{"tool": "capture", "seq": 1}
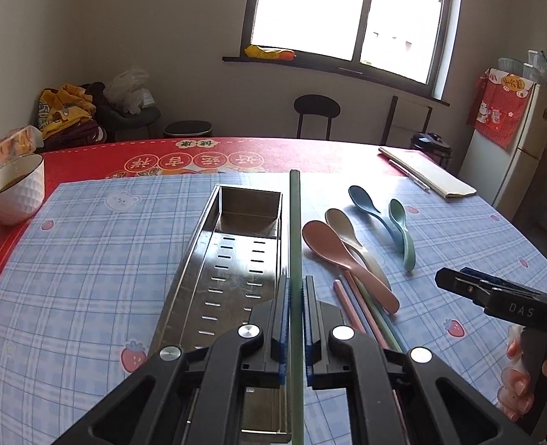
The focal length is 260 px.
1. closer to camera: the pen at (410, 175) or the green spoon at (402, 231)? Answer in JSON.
{"value": "green spoon"}
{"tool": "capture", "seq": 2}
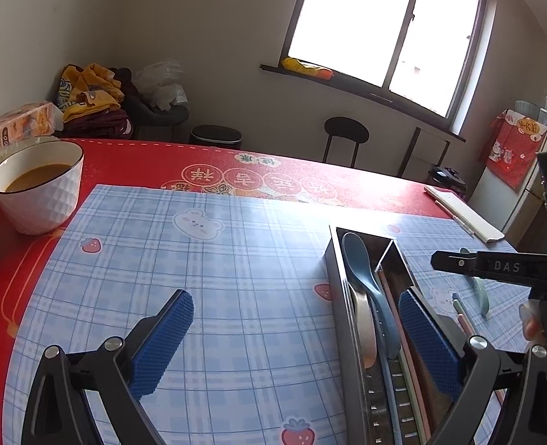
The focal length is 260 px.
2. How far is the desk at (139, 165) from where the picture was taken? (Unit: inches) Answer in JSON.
{"value_in": 16.0}
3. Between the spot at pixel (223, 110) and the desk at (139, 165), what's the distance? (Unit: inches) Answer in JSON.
{"value_in": 33.3}
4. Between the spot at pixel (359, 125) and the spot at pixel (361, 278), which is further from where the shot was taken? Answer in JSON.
{"value": "spot at pixel (359, 125)"}
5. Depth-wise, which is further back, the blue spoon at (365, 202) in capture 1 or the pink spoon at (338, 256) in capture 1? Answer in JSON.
{"value": "blue spoon"}
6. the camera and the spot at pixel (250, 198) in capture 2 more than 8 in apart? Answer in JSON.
{"value": true}
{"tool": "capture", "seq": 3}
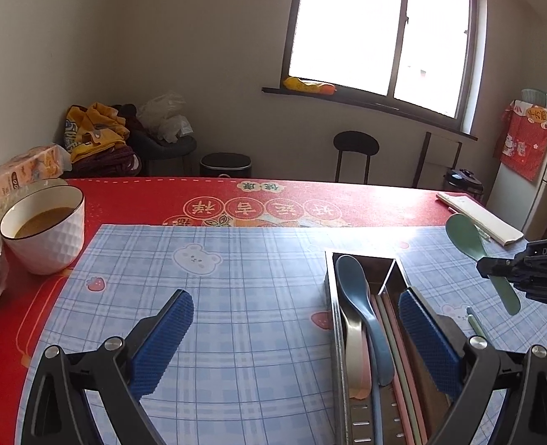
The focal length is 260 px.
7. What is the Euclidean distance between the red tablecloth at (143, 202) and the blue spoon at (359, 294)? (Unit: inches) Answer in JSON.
{"value_in": 15.5}
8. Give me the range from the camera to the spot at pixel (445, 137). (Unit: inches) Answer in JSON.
{"value_in": 53.4}
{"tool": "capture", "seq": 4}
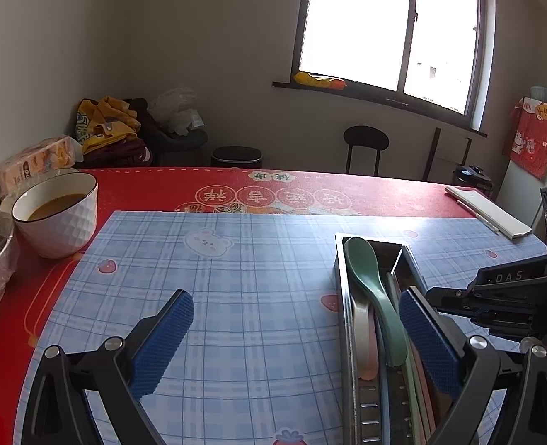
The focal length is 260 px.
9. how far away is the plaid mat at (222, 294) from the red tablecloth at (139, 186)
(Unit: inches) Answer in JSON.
{"value_in": 12.9}
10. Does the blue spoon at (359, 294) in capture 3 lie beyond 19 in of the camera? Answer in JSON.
{"value": false}
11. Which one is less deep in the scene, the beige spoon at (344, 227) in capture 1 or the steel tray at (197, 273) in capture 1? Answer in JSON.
{"value": "steel tray"}
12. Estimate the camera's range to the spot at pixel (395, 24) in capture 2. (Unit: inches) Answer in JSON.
{"value_in": 42.4}
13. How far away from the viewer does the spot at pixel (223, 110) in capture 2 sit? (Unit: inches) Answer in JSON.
{"value_in": 44.6}
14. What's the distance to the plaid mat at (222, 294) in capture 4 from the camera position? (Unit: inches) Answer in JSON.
{"value_in": 10.1}
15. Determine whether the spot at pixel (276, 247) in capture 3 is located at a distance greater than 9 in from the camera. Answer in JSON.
{"value": true}
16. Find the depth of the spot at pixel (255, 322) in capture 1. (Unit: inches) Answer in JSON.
{"value_in": 3.5}
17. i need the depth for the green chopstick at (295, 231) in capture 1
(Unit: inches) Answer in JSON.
{"value_in": 5.0}
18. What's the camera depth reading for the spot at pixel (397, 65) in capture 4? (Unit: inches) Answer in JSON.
{"value_in": 47.4}
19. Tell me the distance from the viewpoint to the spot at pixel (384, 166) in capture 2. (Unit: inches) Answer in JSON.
{"value_in": 58.9}
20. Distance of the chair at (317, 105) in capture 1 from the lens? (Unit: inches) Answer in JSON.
{"value_in": 47.9}
